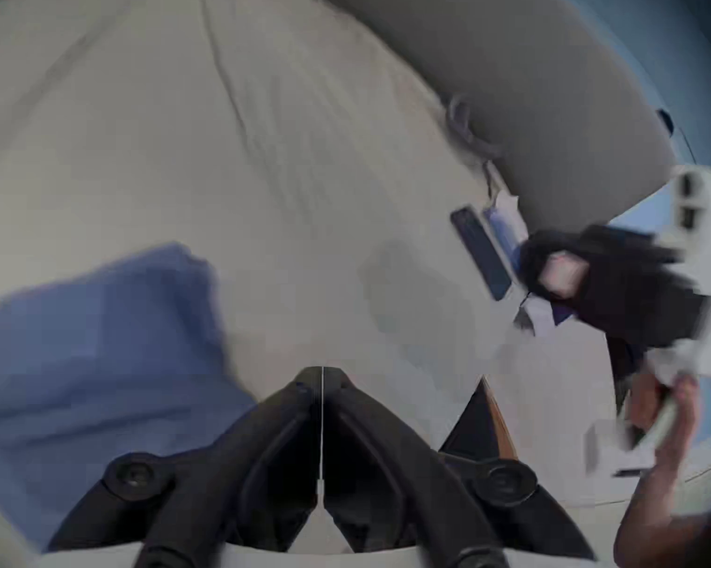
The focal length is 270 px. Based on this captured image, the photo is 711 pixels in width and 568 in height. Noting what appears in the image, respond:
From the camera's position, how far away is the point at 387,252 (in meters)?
0.292

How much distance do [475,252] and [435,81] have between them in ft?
1.774

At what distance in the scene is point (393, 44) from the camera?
0.589m

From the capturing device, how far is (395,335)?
26.3 cm

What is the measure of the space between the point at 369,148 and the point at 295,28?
387 mm

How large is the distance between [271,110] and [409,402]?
0.359 m

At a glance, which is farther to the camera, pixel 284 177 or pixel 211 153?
pixel 284 177

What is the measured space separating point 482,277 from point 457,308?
4.24 inches

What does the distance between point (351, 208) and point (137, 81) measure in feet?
0.970

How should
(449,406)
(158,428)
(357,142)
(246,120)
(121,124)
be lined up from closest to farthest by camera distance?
(158,428) → (121,124) → (246,120) → (449,406) → (357,142)

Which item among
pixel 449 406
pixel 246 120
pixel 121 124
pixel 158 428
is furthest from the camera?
pixel 449 406

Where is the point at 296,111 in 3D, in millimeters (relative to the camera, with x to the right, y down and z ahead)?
(-71, -220, 285)

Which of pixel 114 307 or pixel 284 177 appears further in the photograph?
pixel 284 177

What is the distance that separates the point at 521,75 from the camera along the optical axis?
43.2 centimetres

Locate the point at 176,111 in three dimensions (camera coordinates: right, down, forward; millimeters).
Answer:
(-179, -172, 187)

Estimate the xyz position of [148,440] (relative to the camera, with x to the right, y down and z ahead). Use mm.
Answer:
(-128, 108, 118)

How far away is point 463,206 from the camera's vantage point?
446mm

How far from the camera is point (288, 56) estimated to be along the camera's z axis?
323 mm

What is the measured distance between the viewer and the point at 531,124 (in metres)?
0.486

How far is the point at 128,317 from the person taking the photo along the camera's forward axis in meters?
0.133

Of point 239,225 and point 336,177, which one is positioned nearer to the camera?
point 239,225

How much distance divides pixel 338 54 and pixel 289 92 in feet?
0.883

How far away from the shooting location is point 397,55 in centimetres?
60.6
